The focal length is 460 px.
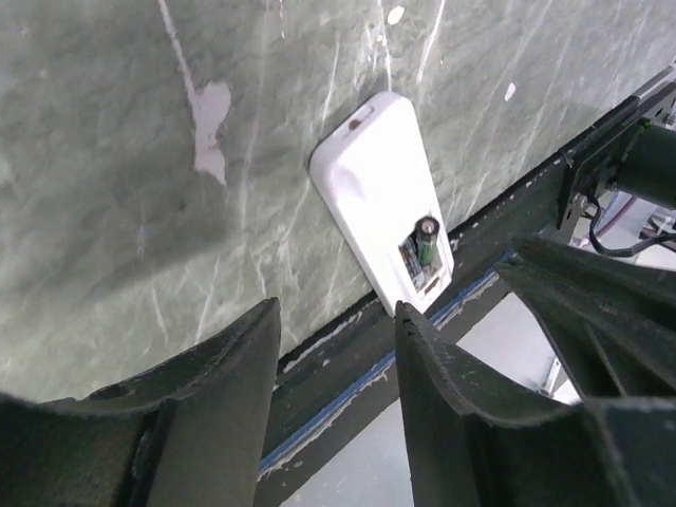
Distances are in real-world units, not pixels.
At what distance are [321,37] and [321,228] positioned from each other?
0.077m

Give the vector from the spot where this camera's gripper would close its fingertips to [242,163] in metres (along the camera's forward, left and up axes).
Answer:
(0.007, 0.032, 0.049)

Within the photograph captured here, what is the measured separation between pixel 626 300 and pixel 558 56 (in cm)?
17.4

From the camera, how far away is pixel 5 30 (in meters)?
0.101

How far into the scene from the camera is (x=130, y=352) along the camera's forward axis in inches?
6.45

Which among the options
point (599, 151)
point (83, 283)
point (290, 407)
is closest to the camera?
point (83, 283)

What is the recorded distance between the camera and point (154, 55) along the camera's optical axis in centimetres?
12.3

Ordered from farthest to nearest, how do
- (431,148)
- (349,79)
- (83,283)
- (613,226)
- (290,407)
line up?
(613,226) → (290,407) → (431,148) → (349,79) → (83,283)

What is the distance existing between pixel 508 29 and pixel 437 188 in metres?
0.084

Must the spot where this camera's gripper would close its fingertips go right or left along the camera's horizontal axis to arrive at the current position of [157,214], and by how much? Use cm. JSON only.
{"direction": "left", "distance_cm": 5.6}

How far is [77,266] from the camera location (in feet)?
0.448

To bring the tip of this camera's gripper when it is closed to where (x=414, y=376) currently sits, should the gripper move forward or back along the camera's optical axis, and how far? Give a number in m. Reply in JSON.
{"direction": "back", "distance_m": 0.046}

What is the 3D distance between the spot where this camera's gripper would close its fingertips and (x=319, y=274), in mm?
65

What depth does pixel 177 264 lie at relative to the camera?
0.159 m

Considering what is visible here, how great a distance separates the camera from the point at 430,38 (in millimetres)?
187

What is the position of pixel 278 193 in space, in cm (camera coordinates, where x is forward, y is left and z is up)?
(17.4, 2.2, 2.2)

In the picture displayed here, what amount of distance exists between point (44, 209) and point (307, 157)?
0.088m

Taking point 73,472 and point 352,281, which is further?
point 352,281

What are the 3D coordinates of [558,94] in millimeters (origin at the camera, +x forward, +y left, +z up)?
(286, -142, 102)

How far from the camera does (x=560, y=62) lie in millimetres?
268

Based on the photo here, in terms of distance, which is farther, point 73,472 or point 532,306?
point 532,306

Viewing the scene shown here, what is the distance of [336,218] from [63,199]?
95 millimetres

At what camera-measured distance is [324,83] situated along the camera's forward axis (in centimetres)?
16.3

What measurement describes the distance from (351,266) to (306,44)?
108mm

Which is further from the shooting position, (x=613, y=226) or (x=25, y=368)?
(x=613, y=226)

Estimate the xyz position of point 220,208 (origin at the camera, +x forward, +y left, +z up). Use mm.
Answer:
(160, 41, 16)

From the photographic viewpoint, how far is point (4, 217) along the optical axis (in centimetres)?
11.8
